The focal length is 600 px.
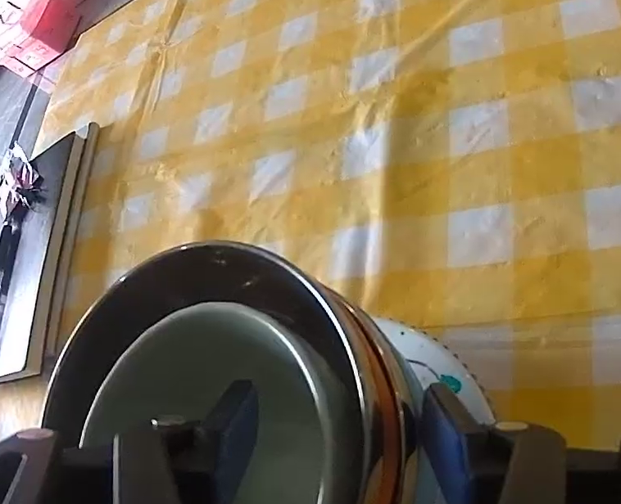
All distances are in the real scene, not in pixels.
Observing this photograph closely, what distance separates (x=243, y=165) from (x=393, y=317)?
0.492ft

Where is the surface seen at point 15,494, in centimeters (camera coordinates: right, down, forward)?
(-3.8, 3.1, 6.8)

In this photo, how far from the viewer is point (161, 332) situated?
0.546 feet

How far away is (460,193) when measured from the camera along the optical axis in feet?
0.895

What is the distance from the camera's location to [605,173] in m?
0.234

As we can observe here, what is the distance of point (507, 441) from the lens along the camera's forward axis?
0.090m

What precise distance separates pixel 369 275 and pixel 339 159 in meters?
0.074

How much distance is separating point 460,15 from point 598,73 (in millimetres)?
92

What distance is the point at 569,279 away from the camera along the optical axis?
22.8cm

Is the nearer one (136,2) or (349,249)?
(349,249)

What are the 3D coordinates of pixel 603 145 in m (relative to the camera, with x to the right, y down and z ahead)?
(0.124, -0.046, 0.239)

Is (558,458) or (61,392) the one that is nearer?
(558,458)

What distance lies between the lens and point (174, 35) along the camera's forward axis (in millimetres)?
491

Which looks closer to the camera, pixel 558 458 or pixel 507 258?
pixel 558 458

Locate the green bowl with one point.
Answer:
(290, 429)

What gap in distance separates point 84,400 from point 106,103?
0.395m

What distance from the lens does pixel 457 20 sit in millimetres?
314

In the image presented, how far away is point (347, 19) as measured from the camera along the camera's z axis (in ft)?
1.201
